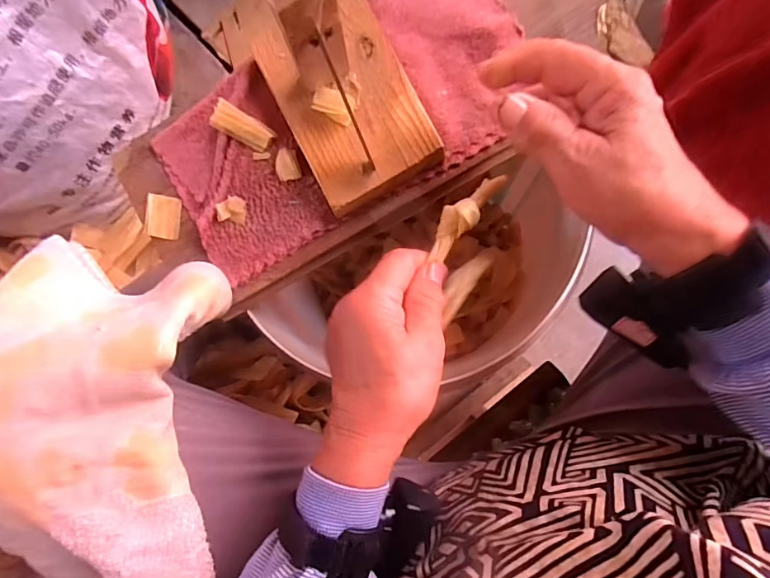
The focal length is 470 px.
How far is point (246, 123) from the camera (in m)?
0.35
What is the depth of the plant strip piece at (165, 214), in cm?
37.8
